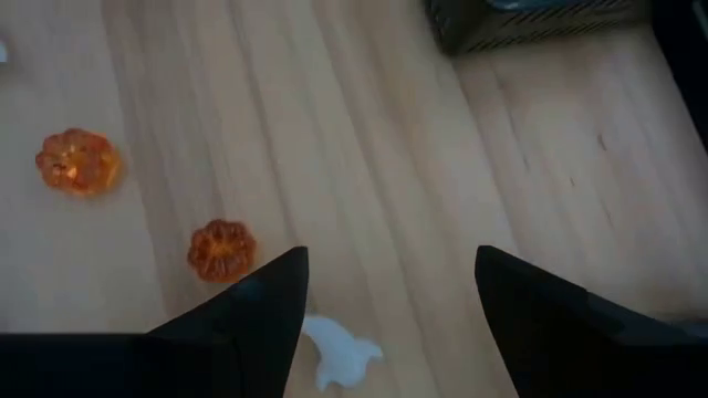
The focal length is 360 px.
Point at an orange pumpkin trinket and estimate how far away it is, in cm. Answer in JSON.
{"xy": [222, 250], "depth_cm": 12.9}
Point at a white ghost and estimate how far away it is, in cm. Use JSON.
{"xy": [347, 352], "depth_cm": 13.9}
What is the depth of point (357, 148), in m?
0.156
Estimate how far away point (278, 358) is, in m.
0.080
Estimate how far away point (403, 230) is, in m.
0.153
